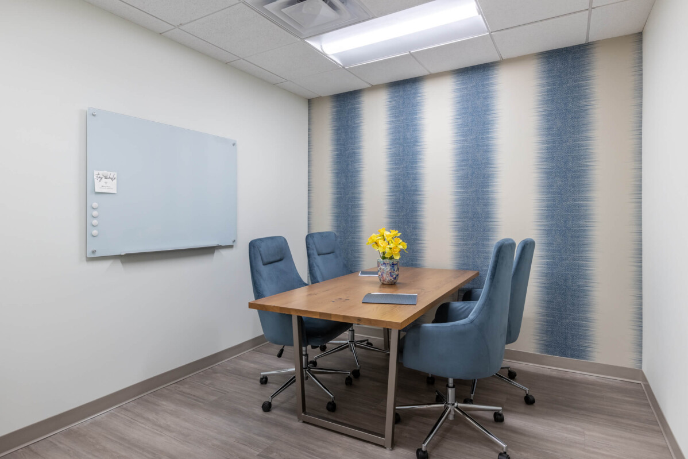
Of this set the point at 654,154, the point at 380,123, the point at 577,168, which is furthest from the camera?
the point at 380,123

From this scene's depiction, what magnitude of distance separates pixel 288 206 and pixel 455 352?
2686 millimetres

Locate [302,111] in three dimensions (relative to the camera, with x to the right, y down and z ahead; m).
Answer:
(-0.48, -1.35, 4.47)

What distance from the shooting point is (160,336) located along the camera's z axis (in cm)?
293

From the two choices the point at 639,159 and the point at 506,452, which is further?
the point at 639,159

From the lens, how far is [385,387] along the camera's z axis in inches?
113

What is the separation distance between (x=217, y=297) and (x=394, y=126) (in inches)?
93.7

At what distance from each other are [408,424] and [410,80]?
3069 mm

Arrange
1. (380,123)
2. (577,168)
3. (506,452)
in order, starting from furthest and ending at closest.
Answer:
(380,123)
(577,168)
(506,452)

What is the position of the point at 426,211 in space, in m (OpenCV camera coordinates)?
(0.80, -0.17, 3.81)

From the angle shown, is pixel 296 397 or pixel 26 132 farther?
pixel 296 397

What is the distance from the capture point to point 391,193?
4.00 m

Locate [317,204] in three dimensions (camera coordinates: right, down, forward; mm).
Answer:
(-301, -284, 4500)

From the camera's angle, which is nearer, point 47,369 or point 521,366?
point 47,369

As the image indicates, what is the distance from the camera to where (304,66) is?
3.51 metres

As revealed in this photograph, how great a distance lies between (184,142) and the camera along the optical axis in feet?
10.1

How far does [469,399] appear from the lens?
2.55 m

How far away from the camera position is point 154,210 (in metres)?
2.84

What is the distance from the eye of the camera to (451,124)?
3.66 meters

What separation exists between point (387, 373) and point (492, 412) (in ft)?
2.97

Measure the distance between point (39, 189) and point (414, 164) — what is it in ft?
9.73

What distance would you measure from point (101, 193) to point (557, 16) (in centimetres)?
325

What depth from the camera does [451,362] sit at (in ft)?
6.53
